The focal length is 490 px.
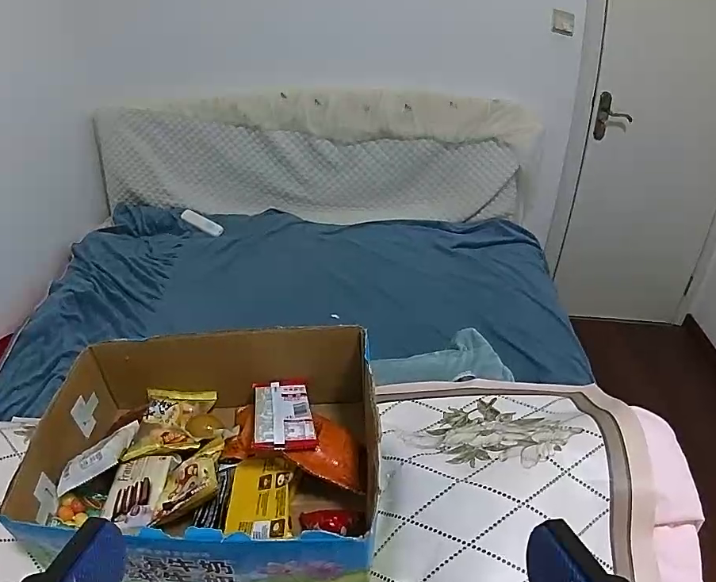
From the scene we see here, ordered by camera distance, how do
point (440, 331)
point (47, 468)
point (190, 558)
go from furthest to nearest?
point (440, 331)
point (47, 468)
point (190, 558)

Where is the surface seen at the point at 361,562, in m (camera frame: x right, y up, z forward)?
(0.005, -0.199, 0.323)

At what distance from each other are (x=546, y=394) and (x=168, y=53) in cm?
154.7

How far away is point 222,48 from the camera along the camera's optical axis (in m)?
1.453

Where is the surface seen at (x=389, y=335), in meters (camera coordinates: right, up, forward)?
(0.078, -0.107, 1.199)

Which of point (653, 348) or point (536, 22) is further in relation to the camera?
point (653, 348)

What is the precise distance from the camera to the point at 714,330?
1.894 metres

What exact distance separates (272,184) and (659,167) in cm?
150.1

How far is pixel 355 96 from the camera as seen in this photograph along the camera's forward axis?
152.5cm

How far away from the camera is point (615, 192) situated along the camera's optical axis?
1746 millimetres

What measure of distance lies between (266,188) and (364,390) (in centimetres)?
126.8

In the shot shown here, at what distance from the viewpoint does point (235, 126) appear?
1.549 meters

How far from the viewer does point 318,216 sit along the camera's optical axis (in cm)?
169.7

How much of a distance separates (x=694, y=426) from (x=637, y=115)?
1.208 metres

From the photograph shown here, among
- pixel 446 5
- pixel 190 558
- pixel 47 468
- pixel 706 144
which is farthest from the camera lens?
pixel 706 144

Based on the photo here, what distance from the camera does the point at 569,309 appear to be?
2.084 metres

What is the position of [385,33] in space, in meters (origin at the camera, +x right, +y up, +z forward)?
(0.102, 0.849, 1.448)

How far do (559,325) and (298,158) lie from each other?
0.975 metres

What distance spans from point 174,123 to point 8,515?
4.824 feet

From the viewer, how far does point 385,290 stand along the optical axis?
1348 millimetres

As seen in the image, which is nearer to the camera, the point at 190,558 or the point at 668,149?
the point at 190,558

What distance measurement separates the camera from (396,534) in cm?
39.4

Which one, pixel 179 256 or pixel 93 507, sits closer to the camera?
pixel 93 507
